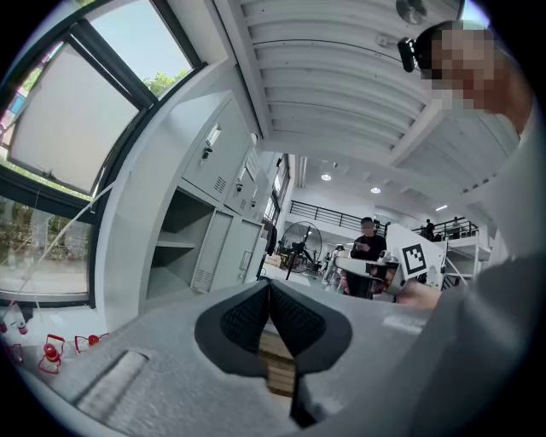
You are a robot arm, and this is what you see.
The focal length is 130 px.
The estimated depth of the spot at pixel 223,154 from the camera is 53.9 centimeters.
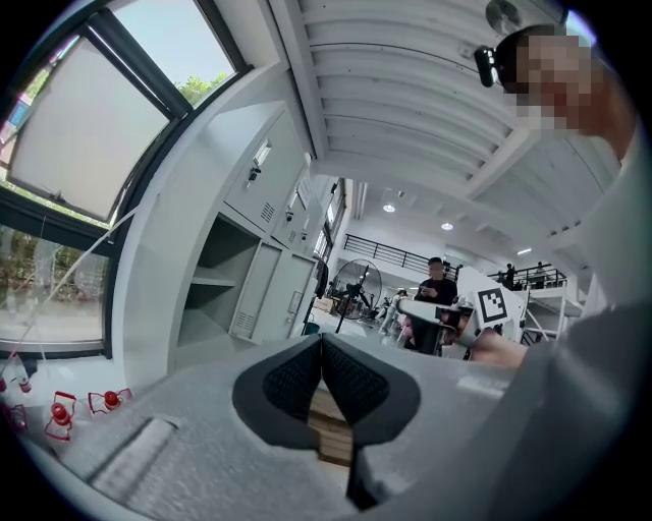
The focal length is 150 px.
The estimated depth of the spot at pixel 276,132 from the camera is 45.2 centimeters.
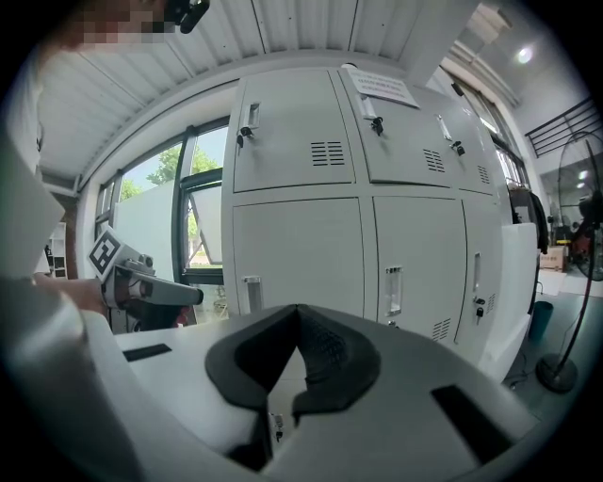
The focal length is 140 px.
The estimated depth of the spot at pixel 291,220 from the camera is 27.5 centimeters.
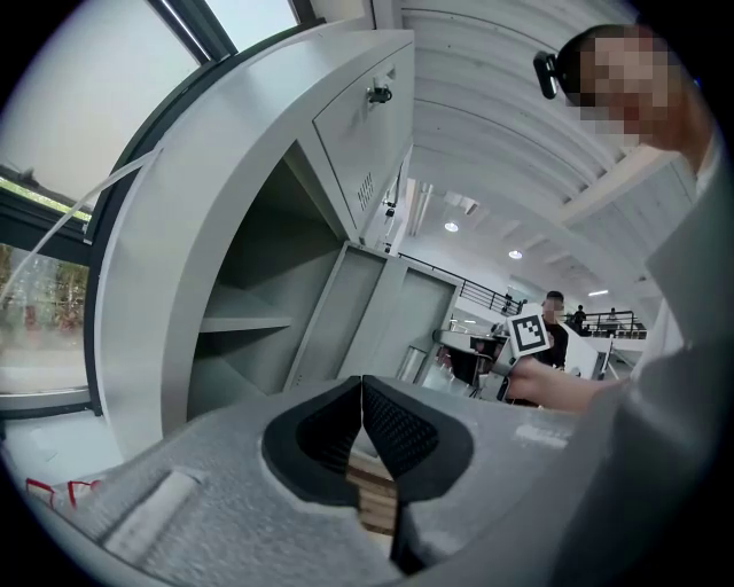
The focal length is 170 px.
The estimated depth of the spot at pixel 366,174 from the camera is 30.1 centimeters.
